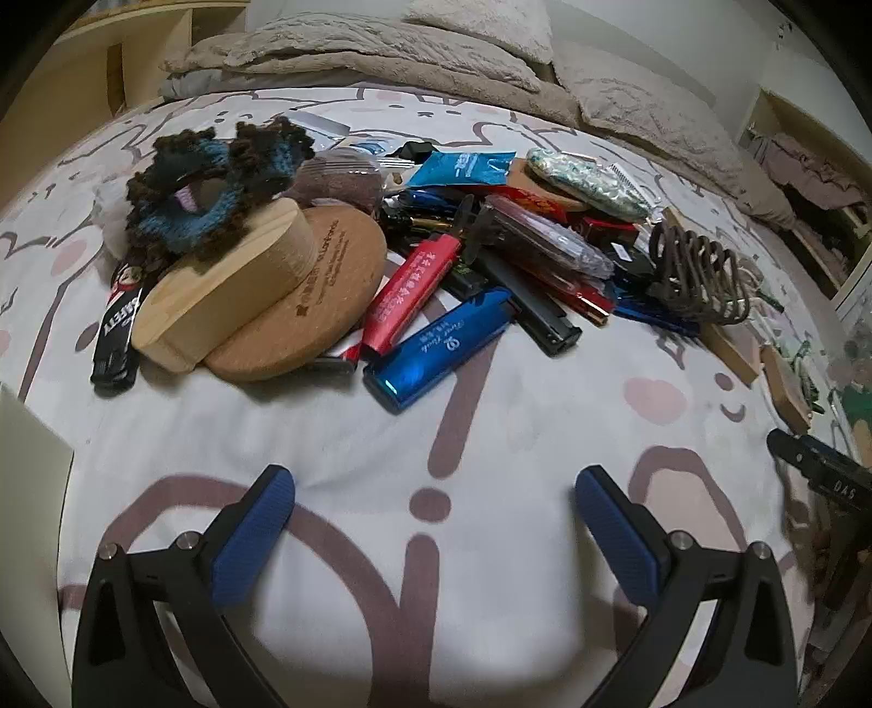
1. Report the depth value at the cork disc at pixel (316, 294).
11.8 centimetres
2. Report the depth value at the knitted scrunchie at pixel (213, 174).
9.8 centimetres
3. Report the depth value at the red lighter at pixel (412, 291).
14.5 centimetres
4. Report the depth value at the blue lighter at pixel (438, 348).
13.2 centimetres
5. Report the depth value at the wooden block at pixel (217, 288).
9.9 centimetres
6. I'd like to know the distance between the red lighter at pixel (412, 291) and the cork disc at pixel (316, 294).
4.4 centimetres
